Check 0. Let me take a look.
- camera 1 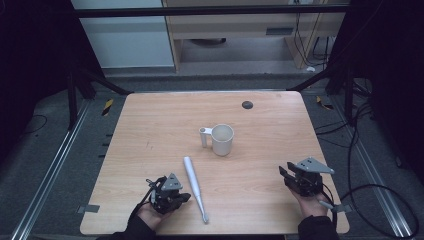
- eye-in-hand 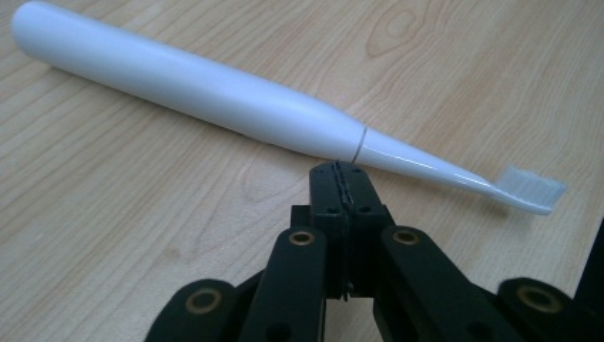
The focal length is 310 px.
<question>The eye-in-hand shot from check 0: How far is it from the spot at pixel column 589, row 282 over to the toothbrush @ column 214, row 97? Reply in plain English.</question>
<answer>The segment joining the spot at pixel column 589, row 282 and the toothbrush @ column 214, row 97 has a length of 6.7 inches.</answer>
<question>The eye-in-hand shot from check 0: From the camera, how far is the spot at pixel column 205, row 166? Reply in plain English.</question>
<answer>In camera coordinates, the spot at pixel column 205, row 166 has a depth of 5.2 inches.</answer>
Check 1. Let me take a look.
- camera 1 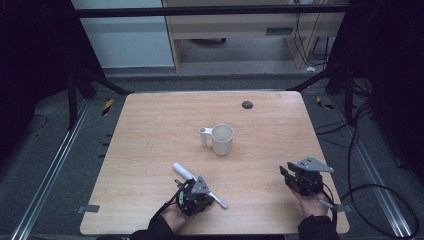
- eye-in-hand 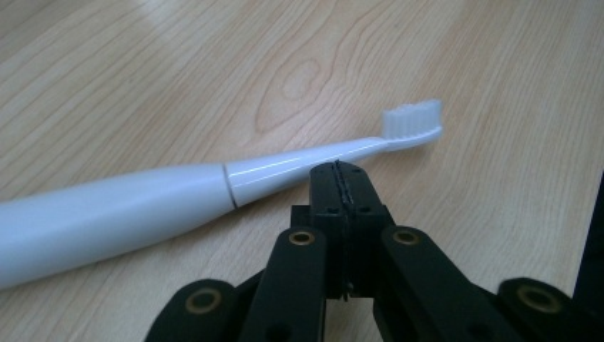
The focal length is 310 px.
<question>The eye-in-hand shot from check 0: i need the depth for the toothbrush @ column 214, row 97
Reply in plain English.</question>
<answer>The image puts the toothbrush @ column 214, row 97 at a depth of 4.9 inches.</answer>
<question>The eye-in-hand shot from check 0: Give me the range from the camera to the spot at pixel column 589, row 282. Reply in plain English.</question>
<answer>Seen from the camera, the spot at pixel column 589, row 282 lies at a depth of 4.9 inches.</answer>
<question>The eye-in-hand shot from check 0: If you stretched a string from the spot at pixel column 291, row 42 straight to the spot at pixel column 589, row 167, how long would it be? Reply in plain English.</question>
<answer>As the crow flies, the spot at pixel column 291, row 42 to the spot at pixel column 589, row 167 is 6.2 inches.</answer>
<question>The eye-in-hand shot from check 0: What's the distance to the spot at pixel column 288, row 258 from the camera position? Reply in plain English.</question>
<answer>The spot at pixel column 288, row 258 is at a depth of 2.6 inches.</answer>
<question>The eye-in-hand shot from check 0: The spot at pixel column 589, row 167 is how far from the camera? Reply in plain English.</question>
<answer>The spot at pixel column 589, row 167 is at a depth of 5.8 inches.</answer>
